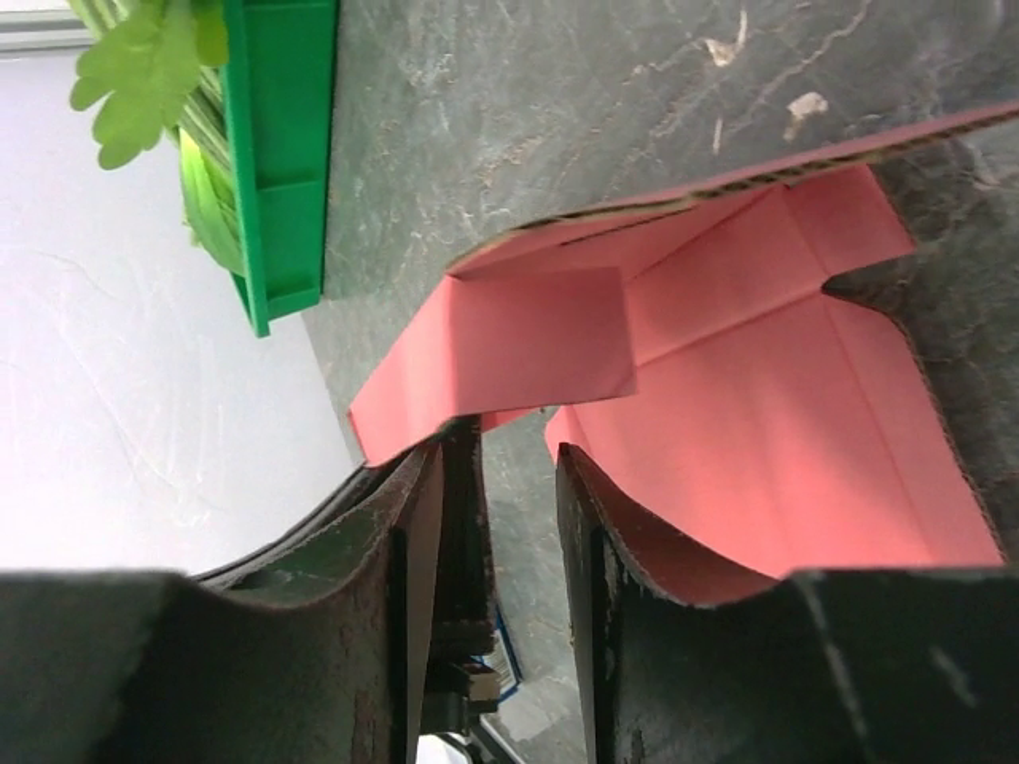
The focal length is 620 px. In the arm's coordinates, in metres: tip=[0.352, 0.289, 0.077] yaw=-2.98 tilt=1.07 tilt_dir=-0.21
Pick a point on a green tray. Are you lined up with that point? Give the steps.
Green tray: at (277, 75)
Going straight down, the gripper lands at: (688, 386)
Gap right in the picture ≈ -0.263 m
Gap up in the picture ≈ 0.061 m
Picture right, in the arm's axes = (cos(yaw), sin(yaw)) = (cos(-2.98), sin(-2.98)) = (-0.987, -0.161)
Picture up, in the arm's axes = (-sin(yaw), cos(yaw)) = (0.161, -0.987)
Move = gap right × picture right + gap up × picture up = -0.263 × (-0.987, -0.161) + 0.061 × (0.161, -0.987) = (0.269, -0.018) m
New position = tip + move = (0.352, 0.289) + (0.269, -0.018) = (0.621, 0.271) m
Distance to move = √(0.269² + (-0.018)²) = 0.270 m
Lined up (within 0.02 m)? 0.270 ≥ 0.02, so no
